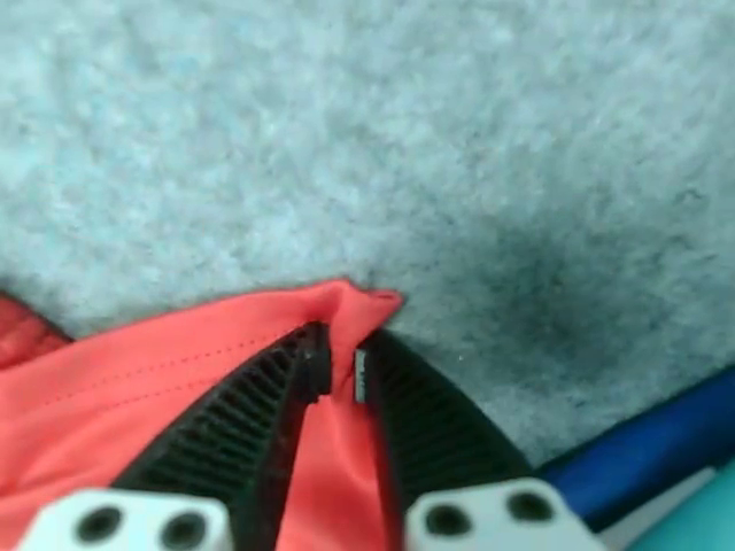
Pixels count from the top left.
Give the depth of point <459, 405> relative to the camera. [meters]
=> 0.102 metres
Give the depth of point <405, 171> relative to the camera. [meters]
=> 0.100 metres
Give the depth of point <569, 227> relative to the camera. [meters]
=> 0.104 metres
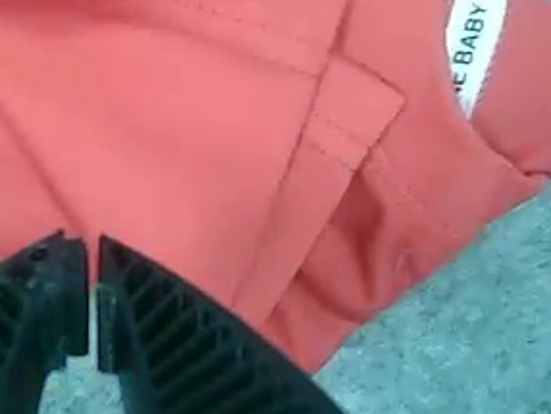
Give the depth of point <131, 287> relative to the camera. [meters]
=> 0.123 metres
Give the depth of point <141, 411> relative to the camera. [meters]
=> 0.104 metres
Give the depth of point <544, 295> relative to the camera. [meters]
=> 0.237 metres
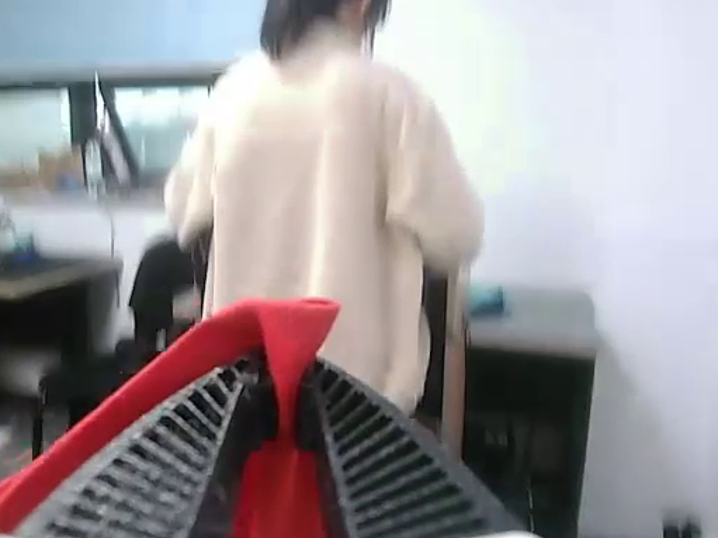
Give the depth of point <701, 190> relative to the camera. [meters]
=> 1.665 metres
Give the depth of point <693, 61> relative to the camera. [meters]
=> 1.620 metres
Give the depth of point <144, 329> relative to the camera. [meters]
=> 1.988 metres
